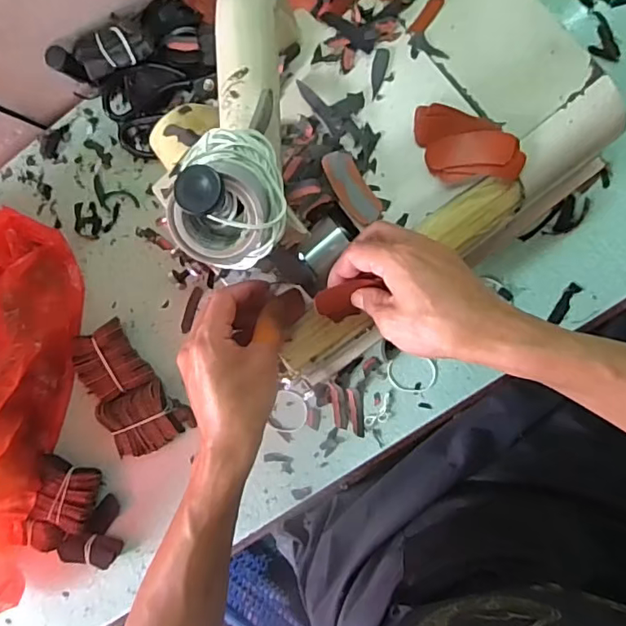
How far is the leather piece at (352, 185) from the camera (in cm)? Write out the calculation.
Edges: (328, 153), (373, 222)
Real span ~ 6.8 cm
Apparent span = sqrt((373 - 328)**2 + (222 - 153)**2) = 82 px
Focal length ~ 540 px
Depth = focal length * real span / apparent span = 540 * 6.8 / 82 = 44.8 cm
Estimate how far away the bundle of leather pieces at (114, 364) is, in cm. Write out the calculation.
Edges: (95, 330), (128, 391)
Real span ~ 8.1 cm
Apparent span = sqrt((128 - 95)**2 + (391 - 330)**2) = 69 px
Depth = focal length * real span / apparent span = 540 * 8.1 / 69 = 63.4 cm
